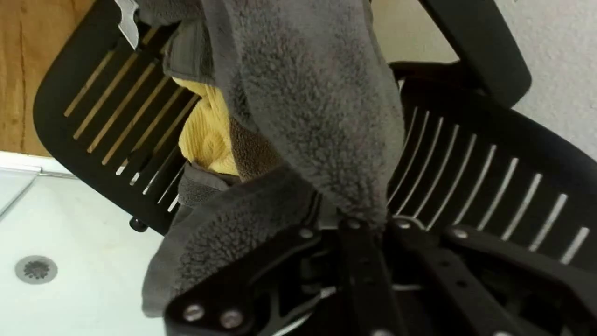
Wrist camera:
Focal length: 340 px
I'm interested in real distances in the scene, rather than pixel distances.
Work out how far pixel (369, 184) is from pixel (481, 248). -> 4.3 cm
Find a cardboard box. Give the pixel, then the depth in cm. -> The camera can't see the cardboard box from here.
